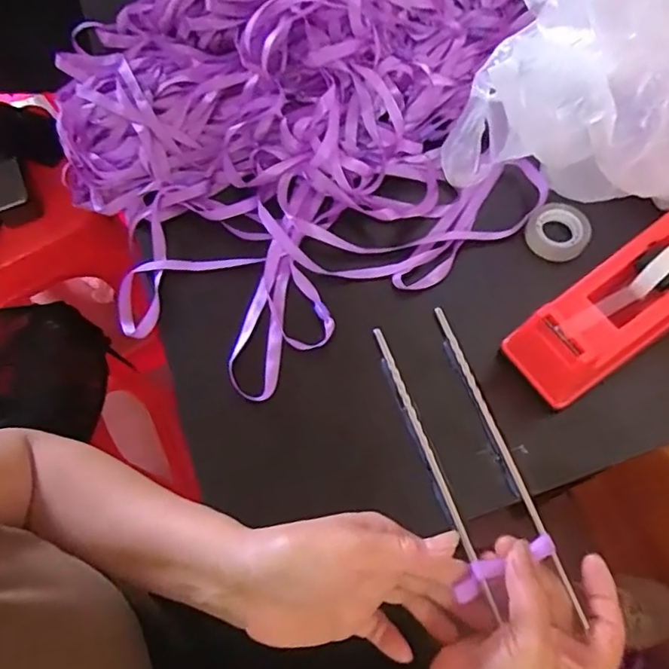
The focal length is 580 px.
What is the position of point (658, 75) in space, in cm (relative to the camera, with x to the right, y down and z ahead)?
(18.4, -14.7, 32.9)

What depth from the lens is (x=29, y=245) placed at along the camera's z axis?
0.870 meters

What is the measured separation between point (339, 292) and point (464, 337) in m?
0.102

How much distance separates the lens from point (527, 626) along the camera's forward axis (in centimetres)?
31.3

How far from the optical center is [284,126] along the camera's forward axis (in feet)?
1.596

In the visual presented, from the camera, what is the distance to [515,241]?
1.528 feet

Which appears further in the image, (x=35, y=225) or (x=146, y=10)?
(x=35, y=225)

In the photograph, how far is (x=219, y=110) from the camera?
0.497 meters

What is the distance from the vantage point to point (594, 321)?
14.05 inches

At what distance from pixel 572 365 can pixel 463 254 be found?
0.459 ft

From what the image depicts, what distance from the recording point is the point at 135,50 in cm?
56.4

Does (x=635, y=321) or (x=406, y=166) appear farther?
(x=406, y=166)

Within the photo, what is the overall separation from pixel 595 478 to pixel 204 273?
68.0cm

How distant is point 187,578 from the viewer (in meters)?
0.332

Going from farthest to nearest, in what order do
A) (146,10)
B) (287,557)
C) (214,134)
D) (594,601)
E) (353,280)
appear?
(146,10), (214,134), (353,280), (594,601), (287,557)

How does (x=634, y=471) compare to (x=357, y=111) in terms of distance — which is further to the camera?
(x=634, y=471)

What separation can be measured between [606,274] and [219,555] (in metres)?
0.299

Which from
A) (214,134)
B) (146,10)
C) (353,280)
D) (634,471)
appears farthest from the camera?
(634,471)

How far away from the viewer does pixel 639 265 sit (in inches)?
14.64

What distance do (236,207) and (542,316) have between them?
0.258 m

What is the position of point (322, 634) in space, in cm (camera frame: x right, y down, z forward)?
(-0.7, 17.2, 33.2)

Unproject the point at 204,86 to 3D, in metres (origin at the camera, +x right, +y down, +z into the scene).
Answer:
(-0.111, -0.213, 0.496)

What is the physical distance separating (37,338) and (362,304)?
0.600m
